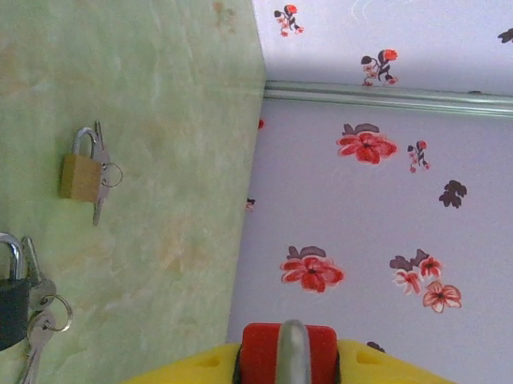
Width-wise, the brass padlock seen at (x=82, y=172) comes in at 21 millimeters.
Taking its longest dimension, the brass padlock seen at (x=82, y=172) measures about 42 millimeters.
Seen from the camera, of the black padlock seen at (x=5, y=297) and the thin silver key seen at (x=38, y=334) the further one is the thin silver key.
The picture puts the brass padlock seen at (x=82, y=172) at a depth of 202 millimeters.
